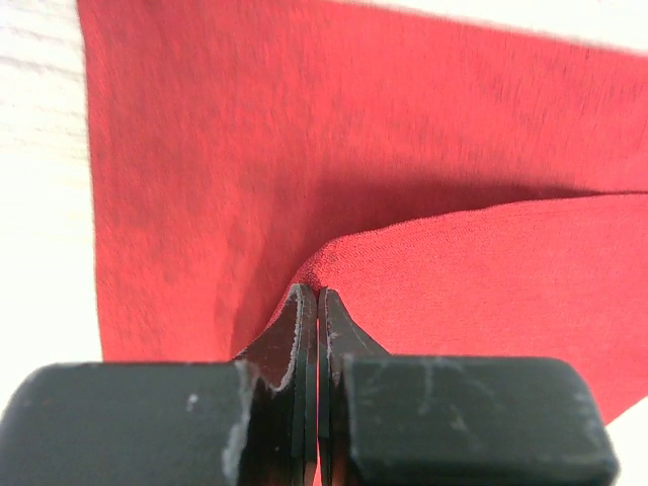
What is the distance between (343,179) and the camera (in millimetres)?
200

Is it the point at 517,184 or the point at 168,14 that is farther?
the point at 517,184

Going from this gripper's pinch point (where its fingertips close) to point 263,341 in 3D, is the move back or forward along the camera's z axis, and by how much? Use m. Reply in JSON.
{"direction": "back", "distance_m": 0.060}

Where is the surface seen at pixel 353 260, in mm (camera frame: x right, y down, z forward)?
(15, 8, 210)

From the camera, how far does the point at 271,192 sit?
19.7 cm

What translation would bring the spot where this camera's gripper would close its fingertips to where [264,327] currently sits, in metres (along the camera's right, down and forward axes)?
(-0.030, 0.028, 0.074)

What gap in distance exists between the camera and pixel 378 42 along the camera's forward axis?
0.180 m

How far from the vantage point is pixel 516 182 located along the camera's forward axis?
215 millimetres

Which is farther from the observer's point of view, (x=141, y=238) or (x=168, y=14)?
(x=141, y=238)

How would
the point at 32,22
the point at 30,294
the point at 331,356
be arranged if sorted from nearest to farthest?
the point at 331,356
the point at 32,22
the point at 30,294

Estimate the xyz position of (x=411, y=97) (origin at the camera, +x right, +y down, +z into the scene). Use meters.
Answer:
(0.042, -0.071, 0.191)

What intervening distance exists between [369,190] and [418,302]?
0.233 feet

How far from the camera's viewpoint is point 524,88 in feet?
0.649

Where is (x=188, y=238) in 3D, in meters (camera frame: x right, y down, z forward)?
(-0.068, -0.003, 0.199)

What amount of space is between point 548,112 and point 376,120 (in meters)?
0.092

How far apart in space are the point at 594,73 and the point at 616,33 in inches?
0.75

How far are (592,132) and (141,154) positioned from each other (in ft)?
0.759

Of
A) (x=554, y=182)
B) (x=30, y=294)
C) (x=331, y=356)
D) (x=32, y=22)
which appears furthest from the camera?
(x=554, y=182)

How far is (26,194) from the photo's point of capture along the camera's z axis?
18.0 cm

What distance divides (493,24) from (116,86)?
174mm

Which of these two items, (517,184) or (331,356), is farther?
(517,184)

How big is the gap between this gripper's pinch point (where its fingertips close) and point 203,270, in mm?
83

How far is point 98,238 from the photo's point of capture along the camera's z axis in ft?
0.631

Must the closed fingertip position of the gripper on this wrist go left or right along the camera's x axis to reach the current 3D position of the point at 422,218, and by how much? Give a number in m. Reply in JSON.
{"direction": "right", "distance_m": 0.055}

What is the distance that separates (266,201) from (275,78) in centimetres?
5.8

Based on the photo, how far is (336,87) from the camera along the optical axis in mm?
185

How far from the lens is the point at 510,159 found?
0.210 metres
